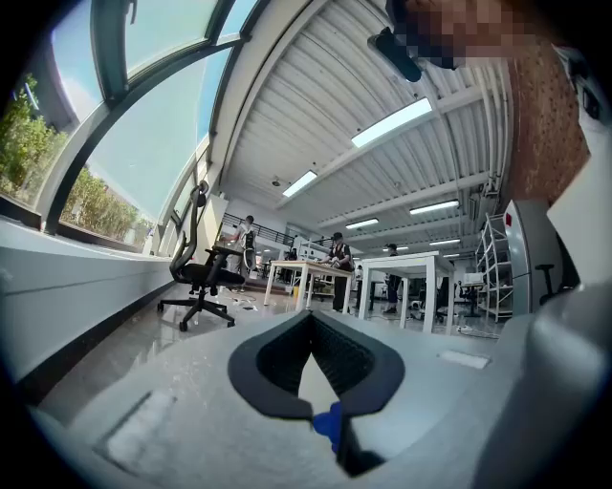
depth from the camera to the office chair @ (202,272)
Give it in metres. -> ~0.89 meters
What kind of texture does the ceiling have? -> Ridged, with parallel corrugations
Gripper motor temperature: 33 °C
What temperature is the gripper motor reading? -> The gripper motor is reading 33 °C.
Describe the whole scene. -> This is a wide fisheye view of a bright indoor workspace with large windows on the left and long lights on the ceiling. A black office chair stands near the windows, with light-coloured tables and a few people further back. A dark gripper is in the foreground, and part of a person is close to the camera at the upper right.
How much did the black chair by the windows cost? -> Can't tell from the photo
